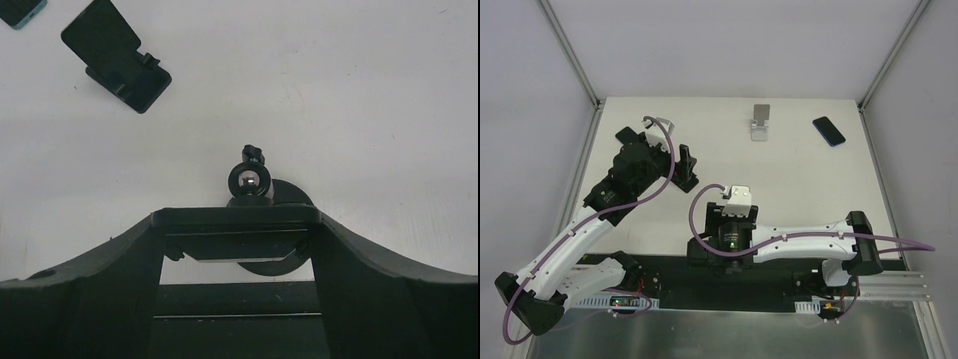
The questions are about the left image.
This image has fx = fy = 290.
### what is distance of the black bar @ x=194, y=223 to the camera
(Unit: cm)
Estimated at 11.1 centimetres.

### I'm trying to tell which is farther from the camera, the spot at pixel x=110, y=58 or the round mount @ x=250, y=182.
It's the spot at pixel x=110, y=58.

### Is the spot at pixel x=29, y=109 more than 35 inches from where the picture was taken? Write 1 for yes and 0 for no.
0

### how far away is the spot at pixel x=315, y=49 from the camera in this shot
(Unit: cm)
That's 40.0 centimetres.

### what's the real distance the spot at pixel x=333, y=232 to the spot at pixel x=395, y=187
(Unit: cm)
It comes to 28.3 centimetres.

